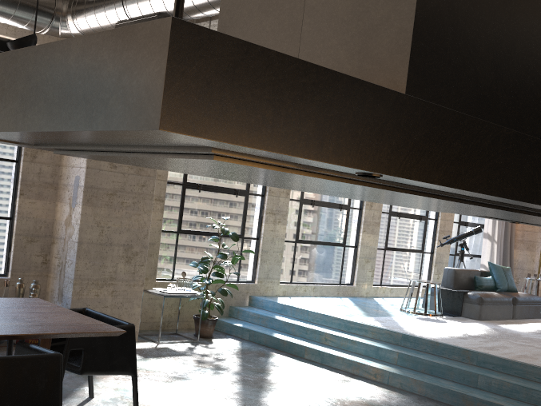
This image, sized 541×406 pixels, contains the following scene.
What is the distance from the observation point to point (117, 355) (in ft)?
16.3

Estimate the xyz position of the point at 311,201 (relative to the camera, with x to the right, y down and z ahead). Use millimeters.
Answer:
(620, -16, 10904)

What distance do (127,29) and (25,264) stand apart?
754 cm

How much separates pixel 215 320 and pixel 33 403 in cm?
516

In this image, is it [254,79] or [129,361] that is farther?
[129,361]

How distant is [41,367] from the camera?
3.76 metres

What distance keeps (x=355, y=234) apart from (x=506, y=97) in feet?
35.1

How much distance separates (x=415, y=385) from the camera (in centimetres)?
719

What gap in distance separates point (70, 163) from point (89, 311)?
8.90ft

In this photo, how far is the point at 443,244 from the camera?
12.8 m

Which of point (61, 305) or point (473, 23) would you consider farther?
point (61, 305)

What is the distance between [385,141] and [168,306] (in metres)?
8.53

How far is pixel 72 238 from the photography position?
7.54m

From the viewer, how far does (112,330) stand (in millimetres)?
4605

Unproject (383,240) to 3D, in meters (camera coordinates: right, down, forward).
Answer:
(1.93, 0.64, 12.26)

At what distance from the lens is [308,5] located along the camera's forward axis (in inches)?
41.3

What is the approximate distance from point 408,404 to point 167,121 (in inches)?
260

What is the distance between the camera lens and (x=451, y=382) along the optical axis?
7258 mm

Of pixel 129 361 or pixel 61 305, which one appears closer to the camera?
pixel 129 361

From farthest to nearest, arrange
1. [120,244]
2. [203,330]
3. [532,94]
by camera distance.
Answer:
1. [203,330]
2. [120,244]
3. [532,94]

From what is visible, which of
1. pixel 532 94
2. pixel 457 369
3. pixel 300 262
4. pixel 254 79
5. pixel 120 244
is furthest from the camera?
pixel 300 262

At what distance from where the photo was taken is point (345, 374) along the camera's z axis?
7712 mm

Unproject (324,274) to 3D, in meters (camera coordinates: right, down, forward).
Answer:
(0.85, 1.14, 11.26)
